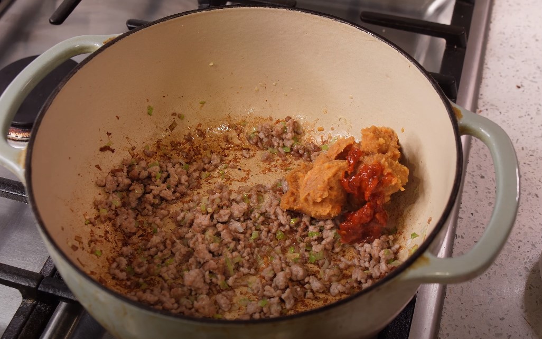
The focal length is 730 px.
(1) Camera-wise, the pot handle at pixel x=497, y=216 or the tomato paste dollop, which is closer?
Solution: pot handle
